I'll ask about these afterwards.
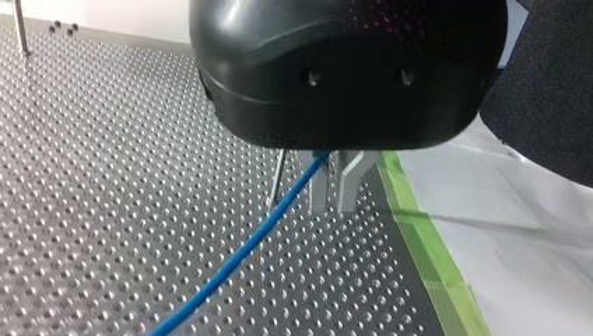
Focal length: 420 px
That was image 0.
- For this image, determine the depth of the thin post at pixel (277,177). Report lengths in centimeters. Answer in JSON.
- {"value_cm": 49.0}
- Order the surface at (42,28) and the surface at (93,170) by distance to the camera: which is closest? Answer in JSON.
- {"value": "surface at (93,170)"}
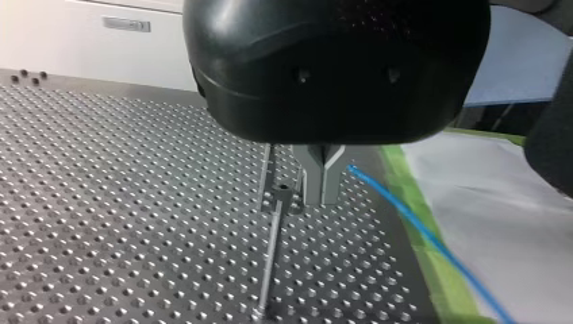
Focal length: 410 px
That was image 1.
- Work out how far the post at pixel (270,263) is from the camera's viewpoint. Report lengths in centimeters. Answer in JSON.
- {"value_cm": 30.8}
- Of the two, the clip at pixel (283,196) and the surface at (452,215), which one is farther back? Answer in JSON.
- {"value": "surface at (452,215)"}
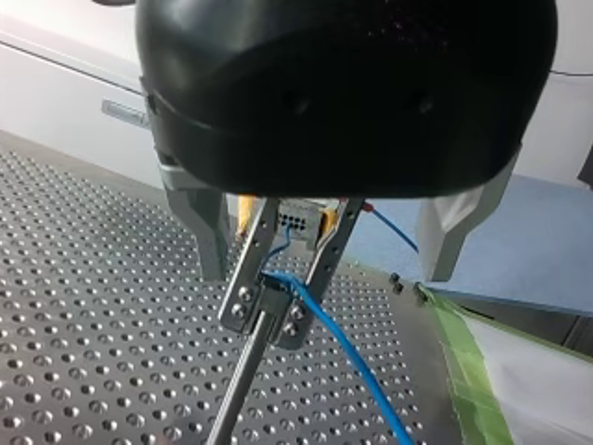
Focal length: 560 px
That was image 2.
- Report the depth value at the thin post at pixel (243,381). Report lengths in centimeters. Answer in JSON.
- {"value_cm": 20.5}
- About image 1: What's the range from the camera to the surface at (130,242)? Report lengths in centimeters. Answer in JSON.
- {"value_cm": 37.9}
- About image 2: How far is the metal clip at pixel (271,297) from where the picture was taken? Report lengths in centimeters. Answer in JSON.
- {"value_cm": 19.4}
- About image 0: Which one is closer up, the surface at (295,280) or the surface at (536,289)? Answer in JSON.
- {"value": "surface at (295,280)"}
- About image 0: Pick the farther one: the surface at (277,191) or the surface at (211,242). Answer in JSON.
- {"value": "surface at (277,191)"}
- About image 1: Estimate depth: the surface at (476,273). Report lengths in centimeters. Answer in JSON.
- {"value_cm": 42.2}
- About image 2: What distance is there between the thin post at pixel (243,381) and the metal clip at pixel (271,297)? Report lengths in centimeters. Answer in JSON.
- {"value_cm": 3.6}
